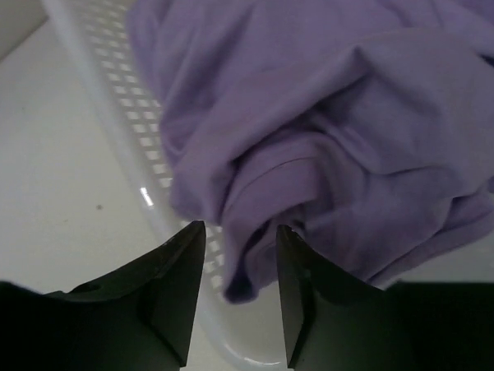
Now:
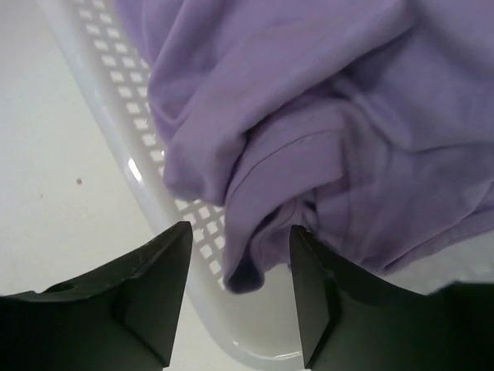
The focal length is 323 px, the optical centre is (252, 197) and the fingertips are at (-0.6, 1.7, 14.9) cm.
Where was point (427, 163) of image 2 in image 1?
[395, 185]
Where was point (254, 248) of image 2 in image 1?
[248, 262]
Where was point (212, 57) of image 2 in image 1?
[211, 99]
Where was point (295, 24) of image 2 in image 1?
[276, 70]
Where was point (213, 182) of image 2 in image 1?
[209, 203]
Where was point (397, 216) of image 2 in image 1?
[376, 233]
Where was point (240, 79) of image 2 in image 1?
[231, 116]
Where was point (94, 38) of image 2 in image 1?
[114, 83]
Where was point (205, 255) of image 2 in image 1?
[208, 270]
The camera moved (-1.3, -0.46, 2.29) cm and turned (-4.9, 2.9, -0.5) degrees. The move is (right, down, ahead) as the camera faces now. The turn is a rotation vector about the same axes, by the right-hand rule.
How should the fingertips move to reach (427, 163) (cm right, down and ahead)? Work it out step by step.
Match in image 1: (395, 185)
Lens distortion: small
Without the rotation = (395, 185) rotated by (4.9, -2.9, 0.5) degrees = (377, 159)
Disparity in x = 377 - 427 = -50 px
Pixels from centre = 377 - 252 = 125 px
Depth = (focal length · move right - pixels from centre · move ahead) / disparity = (323 · (-1.3) - 125 · 2.29) / (-50) = (-419.9 - 286.25) / (-50) = -706.15 / (-50) = 14.1 cm
Right of the camera = (x - centre x) · depth / focal length = (427 - 252) · 14.1 / 323 = 7.6 cm
Down from the camera = (y - centre y) · depth / focal length = (163 - 197) · 14.1 / 323 = -1.5 cm
Offset = (right, down, depth) - fingertips = (7.6, -1.5, 14.1) - (-0.6, 1.7, 14.9) = (8.2, -3.2, -0.8) cm
Would the fingertips close on that exact spot? no
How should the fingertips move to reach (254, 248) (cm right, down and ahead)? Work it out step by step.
Match in image 1: (248, 262)
Lens distortion: small
Without the rotation = (248, 262) rotated by (4.9, -2.9, 0.5) degrees = (231, 234)
Disparity in x = 231 - 254 = -23 px
Pixels from centre = 231 - 252 = -21 px
Depth = (focal length · move right - pixels from centre · move ahead) / disparity = (323 · (-1.3) - (-21) · 2.29) / (-23) = (-419.9 - (-48.09)) / (-23) = -371.81 / (-23) = 16.2 cm
Right of the camera = (x - centre x) · depth / focal length = (254 - 252) · 16.2 / 323 = 0.1 cm
Down from the camera = (y - centre y) · depth / focal length = (248 - 197) · 16.2 / 323 = 2.6 cm
Offset = (right, down, depth) - fingertips = (0.1, 2.6, 16.2) - (-0.6, 1.7, 14.9) = (0.7, 0.9, 1.3) cm
Would the fingertips close on that exact spot? maybe
